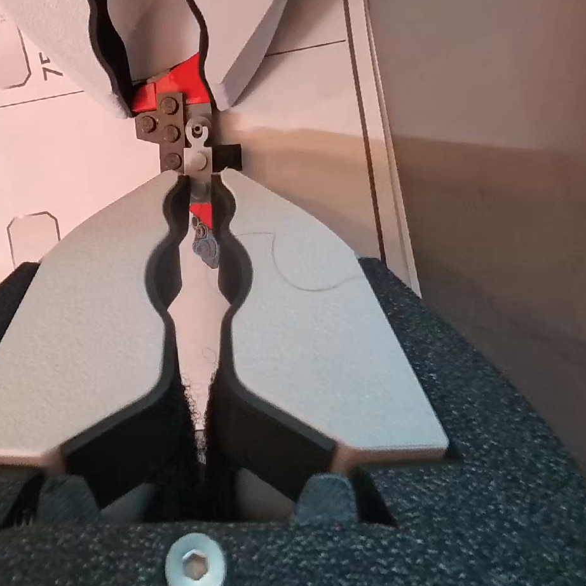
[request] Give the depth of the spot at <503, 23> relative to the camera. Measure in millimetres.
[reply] 152
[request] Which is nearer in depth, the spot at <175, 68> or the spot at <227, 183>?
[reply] spot at <227, 183>
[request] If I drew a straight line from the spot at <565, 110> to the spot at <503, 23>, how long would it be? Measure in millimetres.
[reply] 31
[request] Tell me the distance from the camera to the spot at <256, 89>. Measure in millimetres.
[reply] 148
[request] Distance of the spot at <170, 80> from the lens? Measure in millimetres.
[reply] 139
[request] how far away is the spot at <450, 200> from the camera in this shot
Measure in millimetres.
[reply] 163
